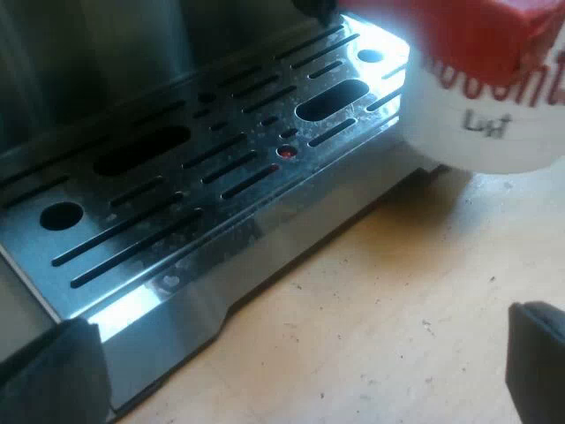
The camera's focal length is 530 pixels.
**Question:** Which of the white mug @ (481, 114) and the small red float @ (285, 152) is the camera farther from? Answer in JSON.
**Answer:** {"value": "small red float"}

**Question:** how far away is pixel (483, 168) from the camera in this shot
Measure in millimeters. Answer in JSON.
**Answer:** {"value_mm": 247}

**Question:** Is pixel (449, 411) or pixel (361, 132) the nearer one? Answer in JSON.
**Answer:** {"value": "pixel (449, 411)"}

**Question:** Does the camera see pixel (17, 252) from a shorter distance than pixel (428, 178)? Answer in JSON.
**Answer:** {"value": true}

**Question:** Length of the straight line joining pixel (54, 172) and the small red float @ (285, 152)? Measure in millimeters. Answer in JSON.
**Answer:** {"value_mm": 117}

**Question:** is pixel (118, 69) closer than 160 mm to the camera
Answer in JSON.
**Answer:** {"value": false}

